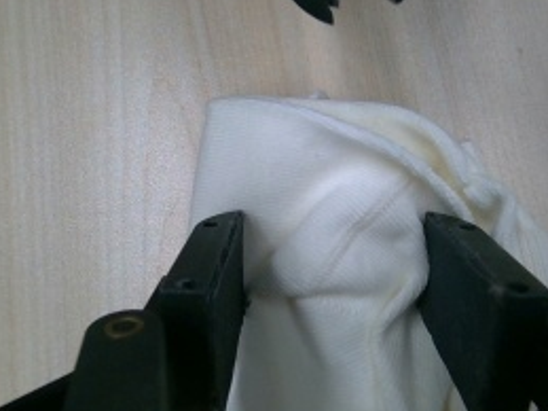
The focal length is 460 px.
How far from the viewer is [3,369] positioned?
0.12m

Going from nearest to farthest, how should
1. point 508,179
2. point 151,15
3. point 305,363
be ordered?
point 305,363 → point 508,179 → point 151,15

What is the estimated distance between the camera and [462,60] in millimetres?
127

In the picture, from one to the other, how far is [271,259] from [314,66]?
0.07 metres

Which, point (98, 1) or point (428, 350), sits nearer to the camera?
point (428, 350)

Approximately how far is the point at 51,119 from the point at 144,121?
2.9 cm

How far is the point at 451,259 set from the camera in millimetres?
77

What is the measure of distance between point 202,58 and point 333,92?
4.0 centimetres

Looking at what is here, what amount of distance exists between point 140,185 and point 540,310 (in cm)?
10.4

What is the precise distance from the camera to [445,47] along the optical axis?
0.422ft

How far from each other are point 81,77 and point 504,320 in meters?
0.13

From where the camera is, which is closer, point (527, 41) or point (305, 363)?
point (305, 363)

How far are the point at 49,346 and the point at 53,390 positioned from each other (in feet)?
0.25

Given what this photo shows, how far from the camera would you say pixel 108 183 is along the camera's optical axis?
5.21 inches

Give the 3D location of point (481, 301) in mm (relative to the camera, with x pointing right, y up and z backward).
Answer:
(30, -14, -66)

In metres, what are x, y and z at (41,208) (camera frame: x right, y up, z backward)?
(-0.067, -0.001, -0.133)

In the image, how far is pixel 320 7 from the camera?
7.9 cm

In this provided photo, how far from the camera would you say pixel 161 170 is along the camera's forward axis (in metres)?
0.13

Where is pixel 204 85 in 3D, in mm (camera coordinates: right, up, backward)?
(-20, 35, -135)

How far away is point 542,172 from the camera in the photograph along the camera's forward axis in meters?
0.12

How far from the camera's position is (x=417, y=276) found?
0.09 meters

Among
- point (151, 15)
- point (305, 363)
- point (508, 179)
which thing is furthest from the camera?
point (151, 15)

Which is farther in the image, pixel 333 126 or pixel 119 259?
pixel 119 259
